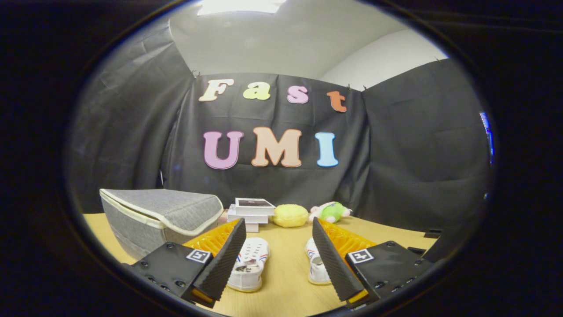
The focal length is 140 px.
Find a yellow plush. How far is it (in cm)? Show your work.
Location: (292, 215)
Endpoints: (273, 215), (308, 215)
Span in the image = 308 − 273 = 35 px
Physical span ≈ 16.1 cm
Distance = focal length × physical span / span in the image = 140 × 16.1 / 35 = 64.4 cm
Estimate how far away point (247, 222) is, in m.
0.529
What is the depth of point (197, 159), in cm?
98.3
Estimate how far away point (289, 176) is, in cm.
112.6
